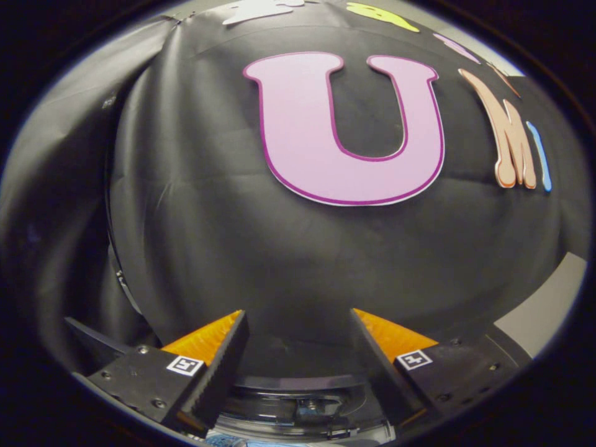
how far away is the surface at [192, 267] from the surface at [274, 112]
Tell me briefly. Going straight from the surface at [274, 112] to the surface at [192, 267] covers 10.8 in.
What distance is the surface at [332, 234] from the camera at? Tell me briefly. From the viewpoint of this photo, the surface at [332, 234] is 10.2 in away.
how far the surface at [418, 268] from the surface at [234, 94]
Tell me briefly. The distance from the surface at [418, 268] to the surface at [234, 94] is 15.8 in.
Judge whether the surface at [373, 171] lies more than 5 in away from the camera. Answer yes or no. yes
